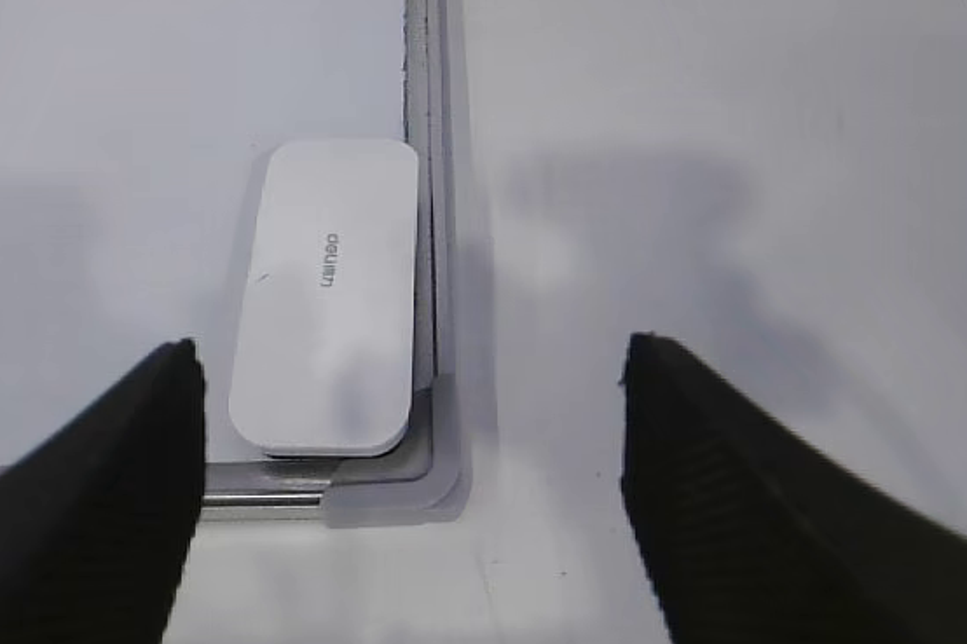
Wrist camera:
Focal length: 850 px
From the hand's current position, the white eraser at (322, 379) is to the left.
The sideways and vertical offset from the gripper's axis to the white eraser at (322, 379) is 2.7 centimeters to the left and 9.7 centimeters down.
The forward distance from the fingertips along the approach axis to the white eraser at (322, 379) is 13.9 centimeters.
